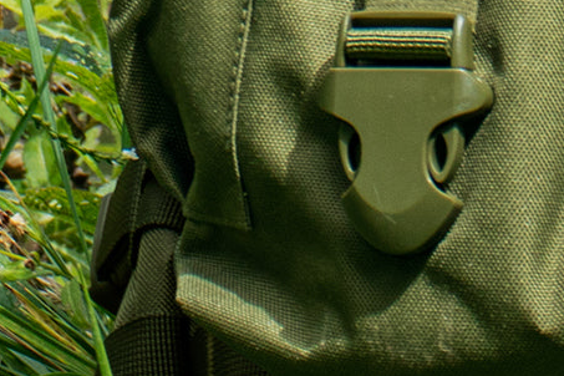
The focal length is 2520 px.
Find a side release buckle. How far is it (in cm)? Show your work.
Location: (404, 122)
Edge pixels: (396, 254), (406, 13)
Apparent size = √((406 - 396)² + (254 - 13)²) = 241 px
Physical size ≈ 5.4 cm
Depth = focal length × physical size / apparent size = 2520 × 5.4 / 241 = 56.5 cm
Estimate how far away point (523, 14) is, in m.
0.571
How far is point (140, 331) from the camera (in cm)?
66.3
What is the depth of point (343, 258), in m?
0.564
